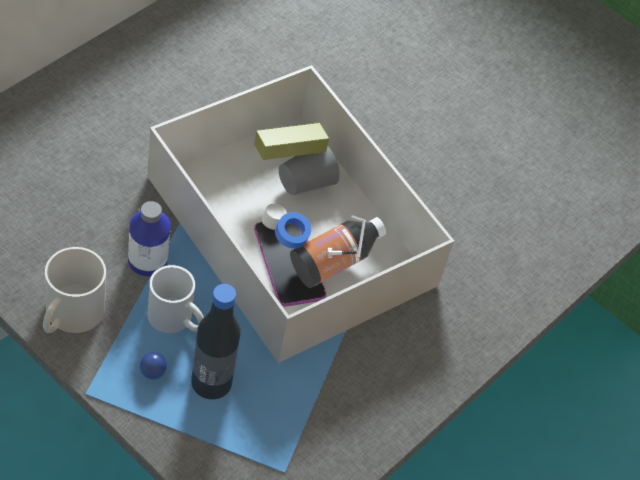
What's the z-distance of the cup at (309, 172) from the camera? (Unit: m) 2.30
How far does the mug at (74, 280) lie from the point of view of this shot? (Unit: m) 2.18
camera to the bottle at (216, 346) distance pls
(Unit: m) 1.99
What's the distance to pixel (245, 174) from the camera position? (Unit: m) 2.36
